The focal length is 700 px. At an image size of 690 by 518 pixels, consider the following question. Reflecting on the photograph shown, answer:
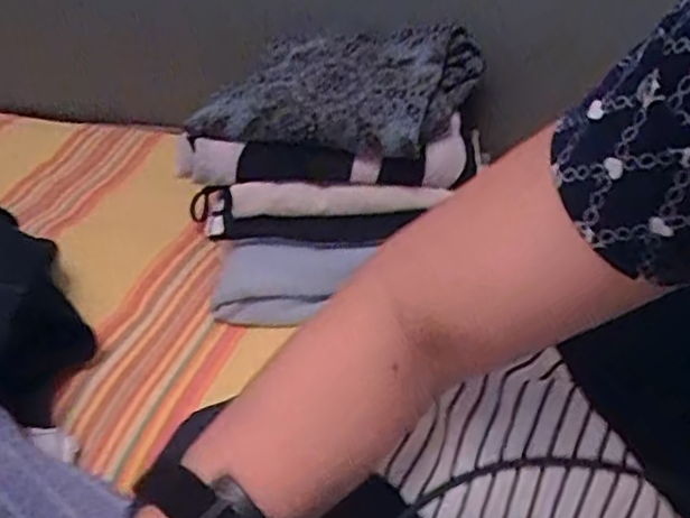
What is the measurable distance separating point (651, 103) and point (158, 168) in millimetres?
663

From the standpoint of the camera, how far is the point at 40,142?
93.5 cm

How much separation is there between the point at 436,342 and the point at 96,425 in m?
0.339

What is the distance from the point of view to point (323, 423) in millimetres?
308

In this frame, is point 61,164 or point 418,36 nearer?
point 418,36

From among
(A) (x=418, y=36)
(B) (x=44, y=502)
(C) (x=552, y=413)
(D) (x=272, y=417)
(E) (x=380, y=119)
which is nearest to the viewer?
(D) (x=272, y=417)

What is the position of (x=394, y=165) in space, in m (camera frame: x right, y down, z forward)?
(0.041, -0.077, 0.581)

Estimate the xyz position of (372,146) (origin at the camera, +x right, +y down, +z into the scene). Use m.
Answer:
(0.022, -0.092, 0.574)

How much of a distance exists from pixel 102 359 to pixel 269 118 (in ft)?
0.803

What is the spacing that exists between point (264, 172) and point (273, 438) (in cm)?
33.1

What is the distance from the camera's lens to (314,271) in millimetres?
606

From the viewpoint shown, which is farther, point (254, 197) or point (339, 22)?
point (339, 22)

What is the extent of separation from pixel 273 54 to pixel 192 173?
5.54 inches

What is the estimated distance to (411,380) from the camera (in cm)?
31.6

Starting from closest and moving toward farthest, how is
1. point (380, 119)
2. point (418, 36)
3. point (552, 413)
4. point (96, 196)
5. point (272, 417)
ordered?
1. point (272, 417)
2. point (552, 413)
3. point (380, 119)
4. point (418, 36)
5. point (96, 196)

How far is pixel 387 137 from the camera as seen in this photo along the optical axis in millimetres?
568

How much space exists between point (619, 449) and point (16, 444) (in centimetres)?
35.9

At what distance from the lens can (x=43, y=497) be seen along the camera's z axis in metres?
0.432

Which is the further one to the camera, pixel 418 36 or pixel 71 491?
pixel 418 36

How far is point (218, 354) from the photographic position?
59.8cm

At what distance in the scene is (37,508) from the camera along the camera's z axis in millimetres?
432

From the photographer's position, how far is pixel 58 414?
54.5 cm

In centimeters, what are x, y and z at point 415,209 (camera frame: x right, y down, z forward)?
(6.1, -4.3, 61.2)
